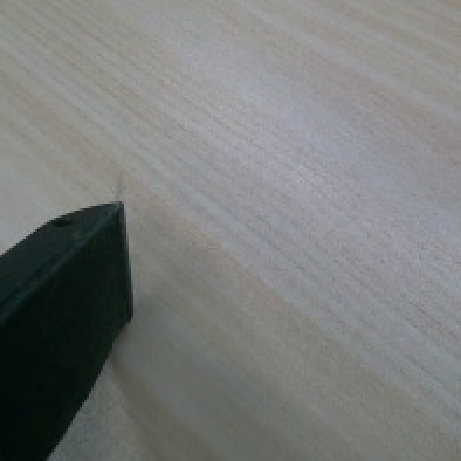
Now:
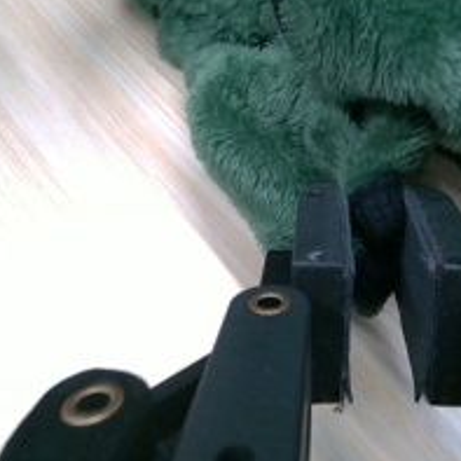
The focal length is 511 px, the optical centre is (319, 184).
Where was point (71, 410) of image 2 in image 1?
on the gripper
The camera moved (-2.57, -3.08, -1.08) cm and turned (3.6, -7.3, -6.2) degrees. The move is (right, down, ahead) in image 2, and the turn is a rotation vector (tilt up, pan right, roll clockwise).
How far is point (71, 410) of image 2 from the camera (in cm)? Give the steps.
Same point in image 1: it moves with the camera, so can't triangulate
Estimated depth ~ 5.4 cm
